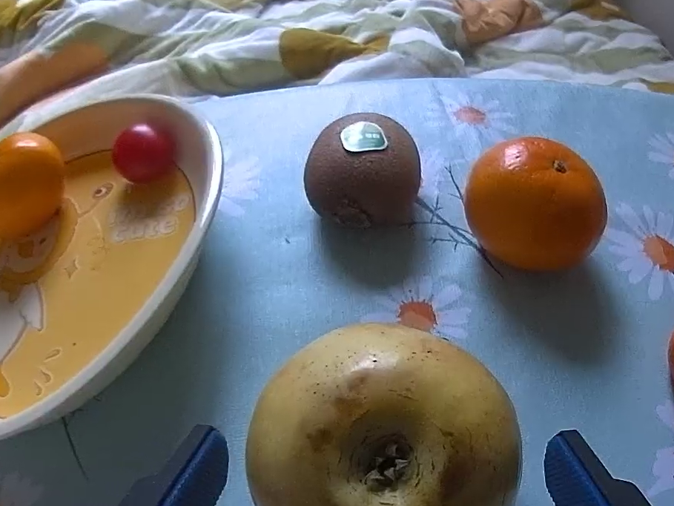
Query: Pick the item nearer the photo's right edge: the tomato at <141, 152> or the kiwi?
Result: the kiwi
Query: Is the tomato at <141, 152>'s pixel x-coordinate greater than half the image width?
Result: no
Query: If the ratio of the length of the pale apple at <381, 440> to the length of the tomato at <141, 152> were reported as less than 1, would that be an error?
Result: yes
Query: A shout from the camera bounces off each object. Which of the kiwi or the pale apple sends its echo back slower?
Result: the kiwi
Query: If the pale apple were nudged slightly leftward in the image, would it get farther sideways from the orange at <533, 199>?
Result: yes
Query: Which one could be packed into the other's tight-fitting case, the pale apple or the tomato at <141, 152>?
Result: the tomato
